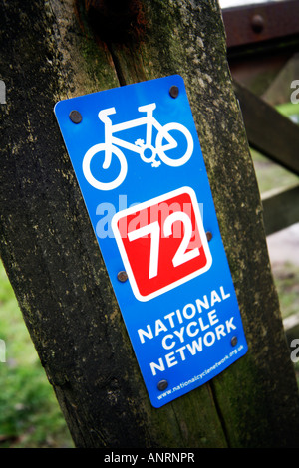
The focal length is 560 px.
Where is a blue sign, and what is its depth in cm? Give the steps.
Location: (156, 230)
Endpoints: (118, 90), (198, 385)
Size in the image = sqrt((198 - 118)^2 + (385 - 90)^2) = 306 px
Physical size: about 25.0 cm
Depth = focal length * physical size / size in the image = 560 * 25.0 / 306 = 45.8 cm
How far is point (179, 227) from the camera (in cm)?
46.2
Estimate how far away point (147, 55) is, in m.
0.445
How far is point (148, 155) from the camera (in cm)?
44.4
